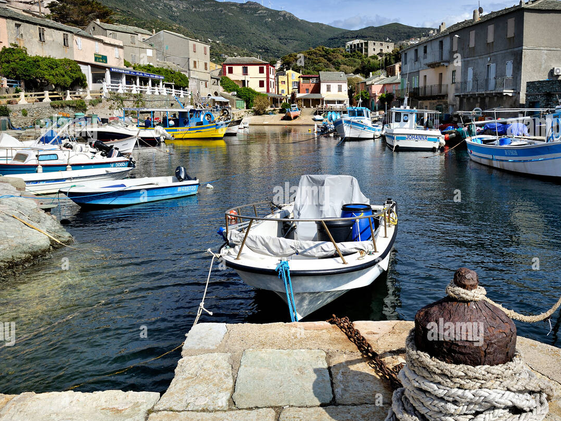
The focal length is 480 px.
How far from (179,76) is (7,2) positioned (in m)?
26.4

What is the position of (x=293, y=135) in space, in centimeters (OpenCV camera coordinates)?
(177, -1001, 6434)

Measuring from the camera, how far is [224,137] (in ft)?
193

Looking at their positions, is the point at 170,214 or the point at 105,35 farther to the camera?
the point at 105,35

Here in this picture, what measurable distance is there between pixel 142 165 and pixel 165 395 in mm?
30759

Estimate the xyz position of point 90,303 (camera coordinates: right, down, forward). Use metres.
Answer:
(-4.04, 1.99, 10.41)

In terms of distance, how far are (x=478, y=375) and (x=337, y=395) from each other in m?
1.64

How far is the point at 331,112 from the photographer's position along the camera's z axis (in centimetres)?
7345

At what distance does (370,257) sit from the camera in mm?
9491

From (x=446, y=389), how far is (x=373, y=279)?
22.6 ft

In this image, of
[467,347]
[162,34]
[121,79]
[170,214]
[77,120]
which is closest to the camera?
[467,347]

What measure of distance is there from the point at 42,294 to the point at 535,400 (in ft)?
33.7

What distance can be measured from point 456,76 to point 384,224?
4979cm

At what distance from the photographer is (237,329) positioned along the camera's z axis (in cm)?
649

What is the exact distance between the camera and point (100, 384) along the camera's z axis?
734 cm

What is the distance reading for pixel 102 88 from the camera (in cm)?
5363

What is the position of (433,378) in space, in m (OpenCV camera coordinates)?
(1.14, 1.25, 3.50)

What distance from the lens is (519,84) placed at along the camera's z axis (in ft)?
144

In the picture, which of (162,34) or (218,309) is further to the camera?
(162,34)

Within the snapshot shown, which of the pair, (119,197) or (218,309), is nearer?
(218,309)

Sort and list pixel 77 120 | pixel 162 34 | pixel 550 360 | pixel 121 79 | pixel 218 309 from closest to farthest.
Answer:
pixel 550 360
pixel 218 309
pixel 77 120
pixel 121 79
pixel 162 34

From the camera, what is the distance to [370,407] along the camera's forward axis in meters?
4.42

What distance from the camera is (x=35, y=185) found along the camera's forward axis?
73.1ft
